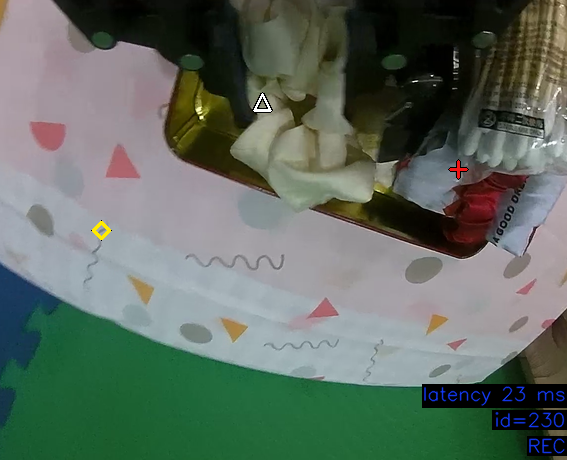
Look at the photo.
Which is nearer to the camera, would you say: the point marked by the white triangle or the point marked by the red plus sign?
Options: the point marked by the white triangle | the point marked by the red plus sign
the point marked by the white triangle
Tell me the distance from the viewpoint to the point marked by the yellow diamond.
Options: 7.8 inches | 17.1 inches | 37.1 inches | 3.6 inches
7.8 inches
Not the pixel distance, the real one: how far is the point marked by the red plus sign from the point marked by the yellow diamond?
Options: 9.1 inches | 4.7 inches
9.1 inches
